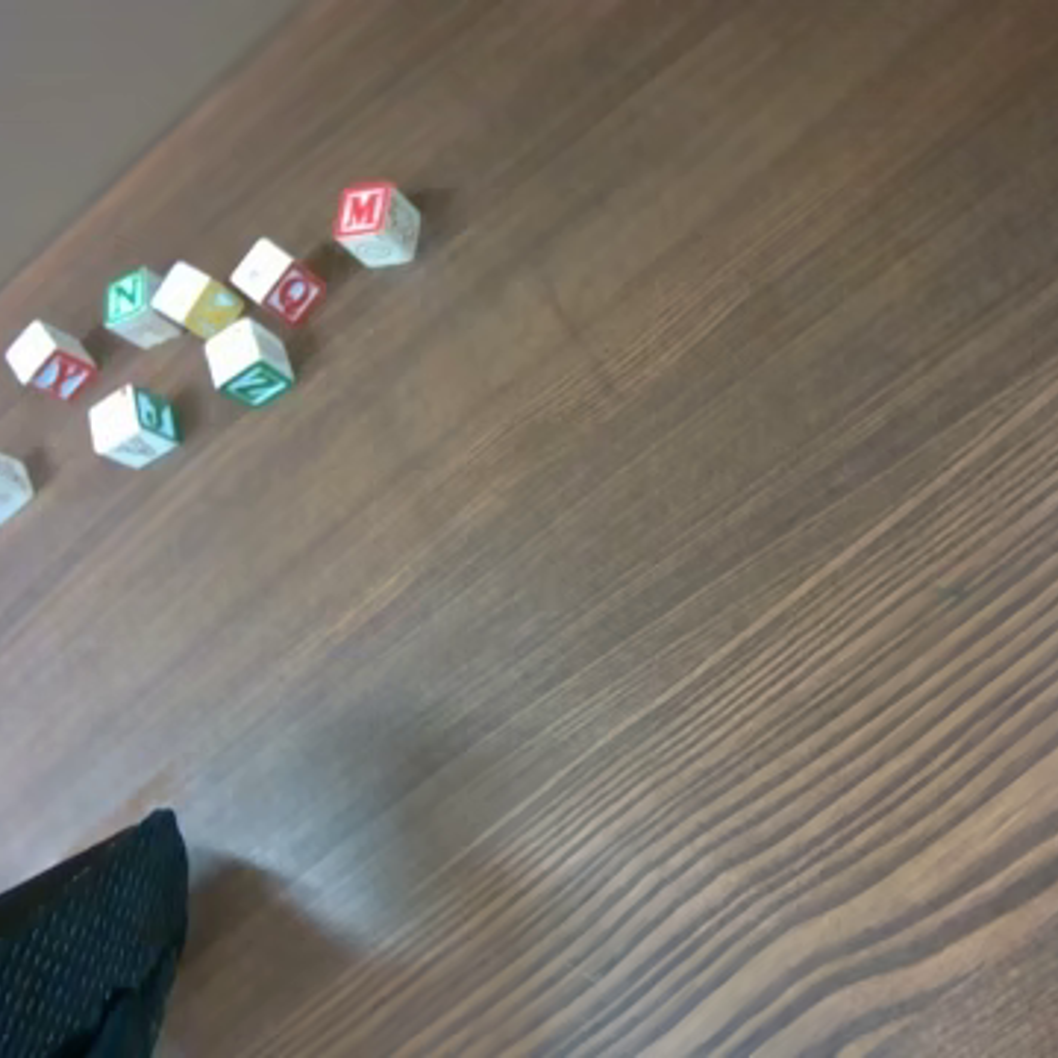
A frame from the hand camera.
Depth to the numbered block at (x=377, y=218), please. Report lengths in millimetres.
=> 484 mm
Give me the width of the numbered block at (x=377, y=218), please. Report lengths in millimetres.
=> 41 mm
